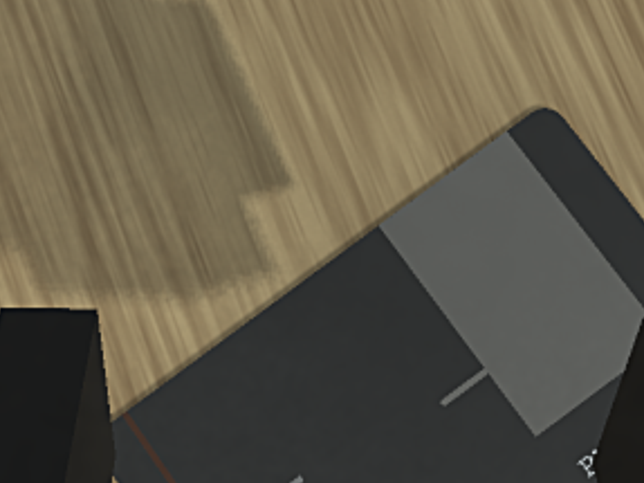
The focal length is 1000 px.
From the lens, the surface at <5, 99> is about 0.152 m away.
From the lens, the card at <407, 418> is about 0.151 m away.
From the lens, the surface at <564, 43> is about 0.153 m away.
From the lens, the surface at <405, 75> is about 0.153 m away.
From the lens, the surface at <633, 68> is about 0.153 m away.
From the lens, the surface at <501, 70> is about 0.153 m away.
